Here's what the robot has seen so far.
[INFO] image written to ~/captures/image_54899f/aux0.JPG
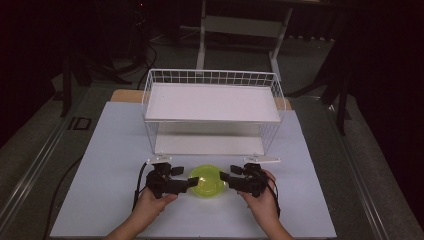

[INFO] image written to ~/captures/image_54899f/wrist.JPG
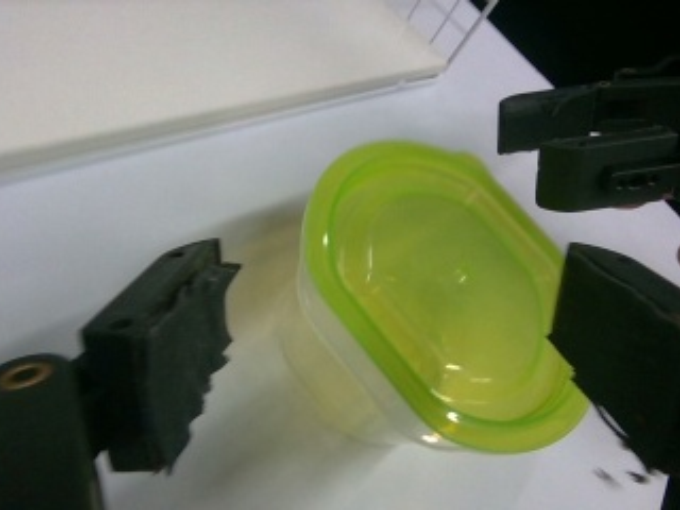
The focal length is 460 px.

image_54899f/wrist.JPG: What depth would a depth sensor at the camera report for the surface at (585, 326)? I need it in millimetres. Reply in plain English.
The distance from the camera to the surface at (585, 326) is 90mm.
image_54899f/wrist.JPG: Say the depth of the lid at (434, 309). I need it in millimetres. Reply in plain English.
The estimated depth of the lid at (434, 309) from the camera is 128mm.
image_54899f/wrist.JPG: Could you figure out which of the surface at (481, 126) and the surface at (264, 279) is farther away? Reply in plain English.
Checking the surface at (481, 126) against the surface at (264, 279), the farther from the camera turns out to be the surface at (481, 126).
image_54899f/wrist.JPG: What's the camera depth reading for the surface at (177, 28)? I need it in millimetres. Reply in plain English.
The surface at (177, 28) lies at roughly 218mm from the camera.
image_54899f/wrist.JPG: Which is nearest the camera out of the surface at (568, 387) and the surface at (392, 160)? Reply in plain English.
Of the two, the surface at (568, 387) and the surface at (392, 160), the one nearest the camera is the surface at (568, 387).
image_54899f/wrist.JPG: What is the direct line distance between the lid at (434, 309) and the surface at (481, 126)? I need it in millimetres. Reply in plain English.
Taking depth into account, the lid at (434, 309) and the surface at (481, 126) are 248mm apart.
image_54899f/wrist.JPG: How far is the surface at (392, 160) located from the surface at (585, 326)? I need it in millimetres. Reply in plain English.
The surface at (585, 326) lies at a distance from the surface at (392, 160) of about 81mm.
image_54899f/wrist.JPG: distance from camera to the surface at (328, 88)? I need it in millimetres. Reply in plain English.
From where the picture was taken, the surface at (328, 88) is about 252mm away.
